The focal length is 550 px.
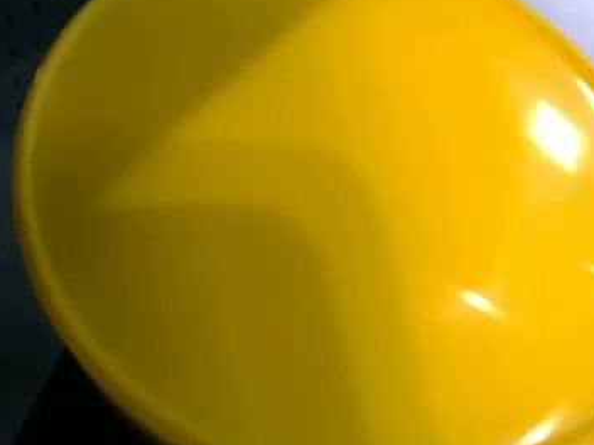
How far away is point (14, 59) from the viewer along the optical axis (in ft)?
1.267

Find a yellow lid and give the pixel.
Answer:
(350,236)

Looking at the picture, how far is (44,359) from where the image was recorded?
0.311 metres

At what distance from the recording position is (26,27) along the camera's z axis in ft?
1.261

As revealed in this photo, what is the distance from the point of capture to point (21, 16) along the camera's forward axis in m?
0.375

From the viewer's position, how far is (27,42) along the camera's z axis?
39.2cm

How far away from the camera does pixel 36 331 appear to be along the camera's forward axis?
1.049 feet
